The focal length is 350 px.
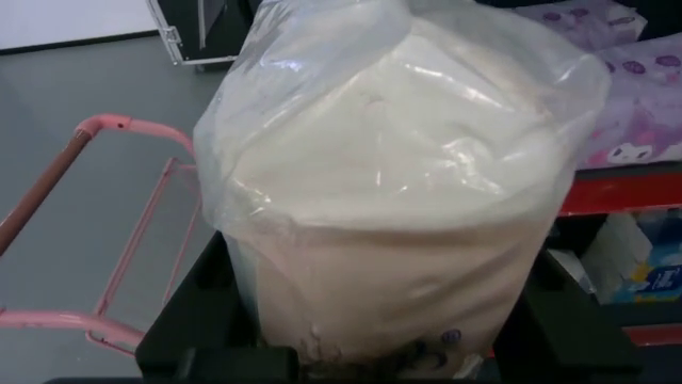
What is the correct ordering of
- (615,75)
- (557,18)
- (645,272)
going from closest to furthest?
(615,75) < (557,18) < (645,272)

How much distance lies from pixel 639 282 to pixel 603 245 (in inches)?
3.13

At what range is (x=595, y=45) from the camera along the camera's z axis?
396 mm

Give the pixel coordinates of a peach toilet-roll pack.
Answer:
[394, 160]

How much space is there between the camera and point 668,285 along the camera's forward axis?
24.99 inches

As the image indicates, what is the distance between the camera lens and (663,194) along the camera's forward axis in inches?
14.29

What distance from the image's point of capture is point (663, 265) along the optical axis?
58.4 centimetres

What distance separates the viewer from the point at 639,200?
0.365 m

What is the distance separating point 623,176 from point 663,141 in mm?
51

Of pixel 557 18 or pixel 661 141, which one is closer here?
pixel 661 141

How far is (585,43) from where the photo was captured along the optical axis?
39.5 centimetres

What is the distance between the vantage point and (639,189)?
0.363 meters

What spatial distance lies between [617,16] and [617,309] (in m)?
0.552

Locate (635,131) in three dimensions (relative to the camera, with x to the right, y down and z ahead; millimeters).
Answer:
(266, -59, 309)

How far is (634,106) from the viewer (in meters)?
0.294

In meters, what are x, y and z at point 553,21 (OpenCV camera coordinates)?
(0.255, -0.208, 0.410)

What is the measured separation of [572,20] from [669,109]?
17.3 cm

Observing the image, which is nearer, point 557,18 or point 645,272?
point 557,18
